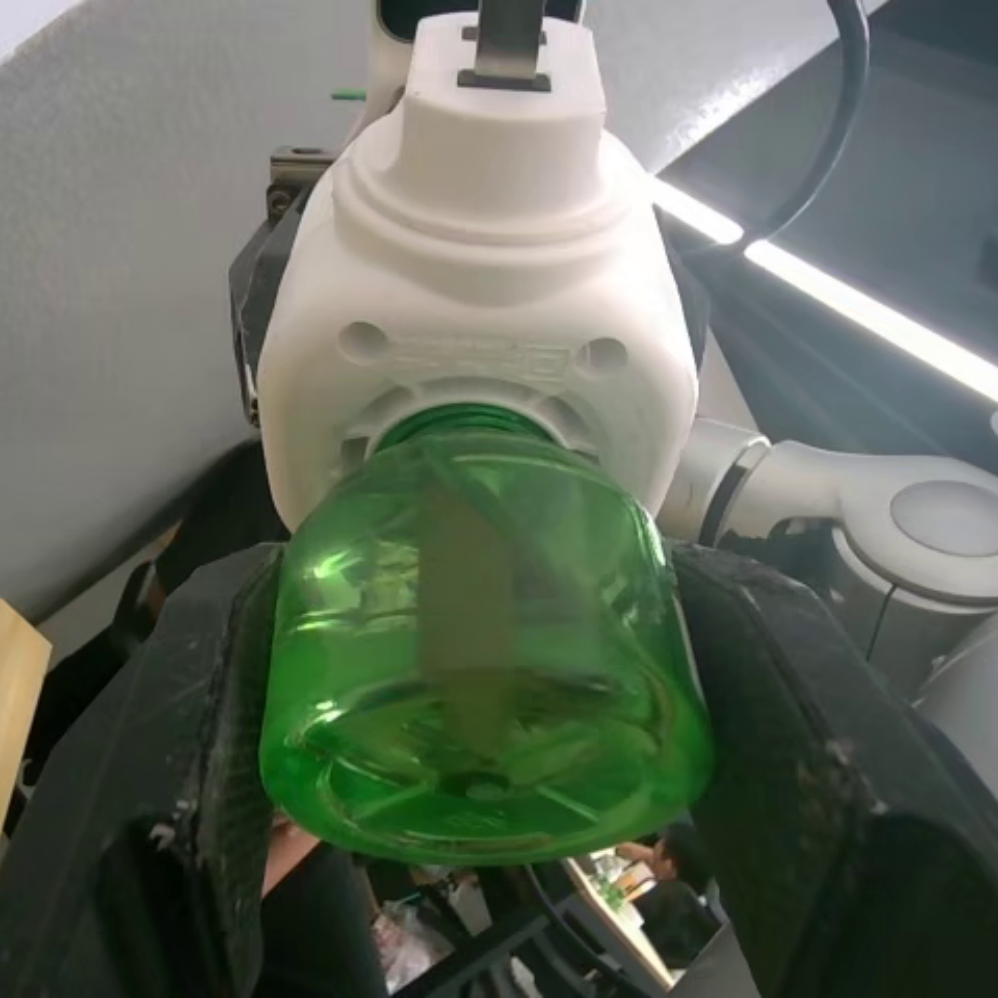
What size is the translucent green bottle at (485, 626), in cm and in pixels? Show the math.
Actual size ≈ 4.9 cm
Endpoints: (485, 406), (485, 863)
Size in pixels = 863 − 406 = 457 px
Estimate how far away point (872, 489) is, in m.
0.27
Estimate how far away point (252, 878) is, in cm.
7.2
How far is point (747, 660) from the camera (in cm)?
7.1
